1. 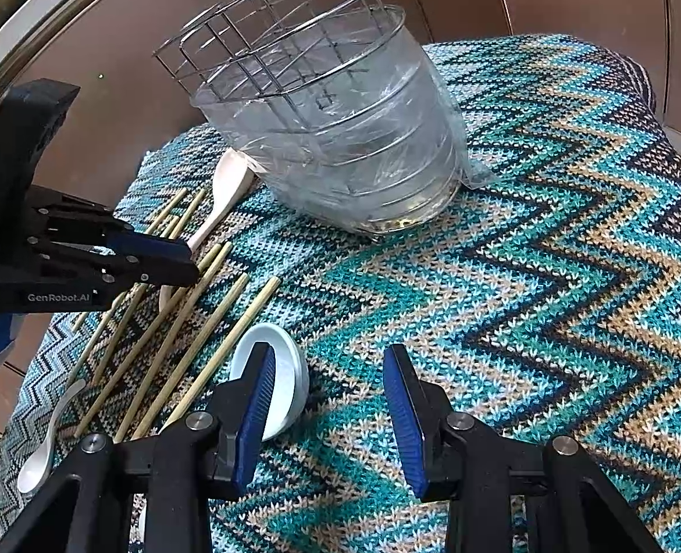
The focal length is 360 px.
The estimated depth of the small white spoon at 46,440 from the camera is 0.208 m.
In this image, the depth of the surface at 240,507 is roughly 0.131 m.
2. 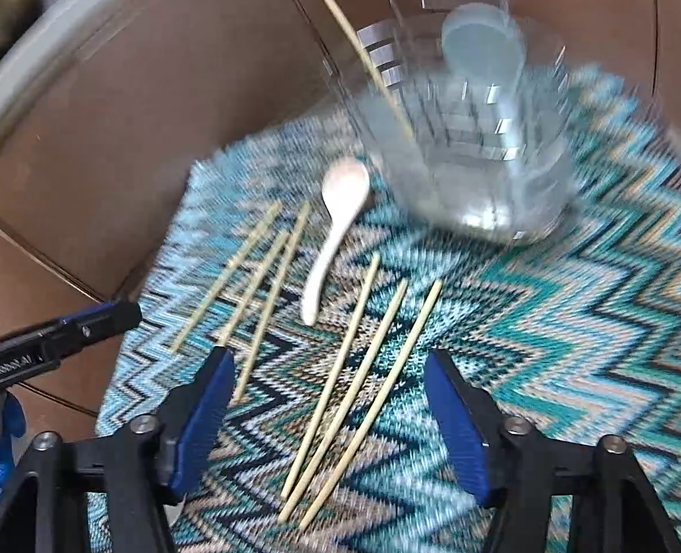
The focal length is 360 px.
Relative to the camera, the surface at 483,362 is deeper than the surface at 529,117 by 0.030 m.
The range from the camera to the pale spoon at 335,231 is 0.303 m.
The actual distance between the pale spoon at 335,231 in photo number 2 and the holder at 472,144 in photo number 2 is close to 0.144 m.
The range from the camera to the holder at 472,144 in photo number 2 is 0.191 m.
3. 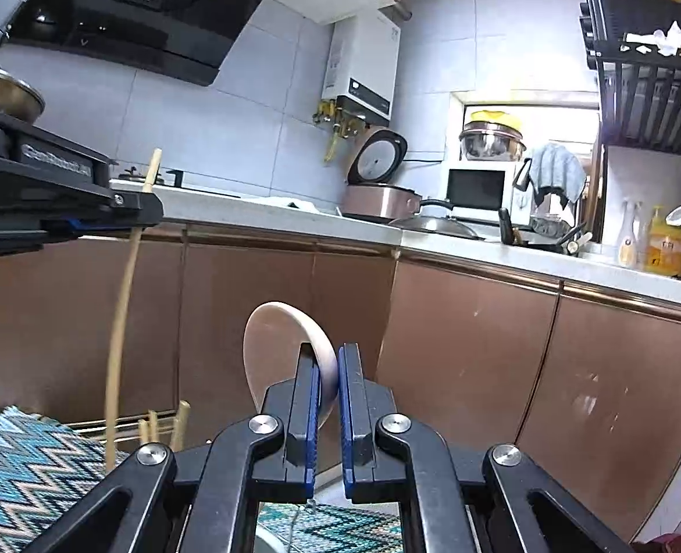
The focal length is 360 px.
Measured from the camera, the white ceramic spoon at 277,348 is 0.143 m away.
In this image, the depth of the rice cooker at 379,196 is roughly 1.351 m.
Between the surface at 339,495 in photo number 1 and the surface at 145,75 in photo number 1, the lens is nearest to the surface at 339,495 in photo number 1.
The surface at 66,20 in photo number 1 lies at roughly 0.287 m from the camera.
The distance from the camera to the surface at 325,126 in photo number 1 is 0.133 m.
